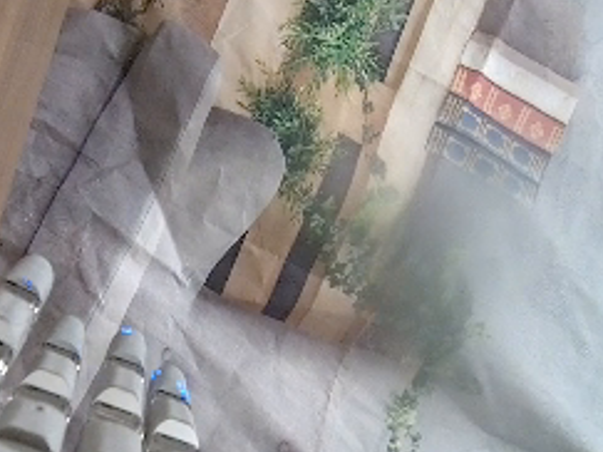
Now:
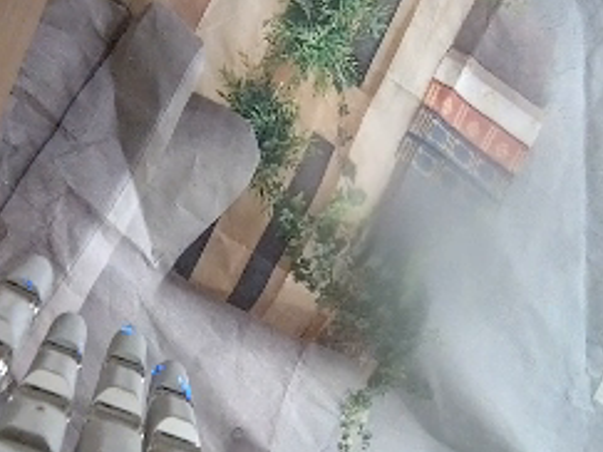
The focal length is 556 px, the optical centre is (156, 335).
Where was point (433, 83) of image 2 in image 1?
[459, 69]
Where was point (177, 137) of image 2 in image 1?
[200, 153]
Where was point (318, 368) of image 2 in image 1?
[361, 373]
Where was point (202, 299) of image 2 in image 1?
[236, 313]
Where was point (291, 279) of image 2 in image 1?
[326, 285]
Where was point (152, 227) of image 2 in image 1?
[181, 245]
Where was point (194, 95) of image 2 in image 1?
[214, 109]
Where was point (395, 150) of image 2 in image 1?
[425, 142]
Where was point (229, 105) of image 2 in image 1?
[250, 115]
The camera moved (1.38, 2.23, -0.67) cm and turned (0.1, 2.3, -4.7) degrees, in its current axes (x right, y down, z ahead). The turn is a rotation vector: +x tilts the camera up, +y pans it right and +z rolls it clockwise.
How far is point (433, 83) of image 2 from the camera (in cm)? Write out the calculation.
Same point in image 1: (459, 69)
Lens distortion: small, but non-square pixels can throw off triangulation
Depth by eye ≈ 62.3 cm
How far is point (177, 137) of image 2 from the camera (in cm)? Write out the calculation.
Same point in image 1: (200, 153)
Lens distortion: small, but non-square pixels can throw off triangulation
Depth by eye ≈ 58.6 cm
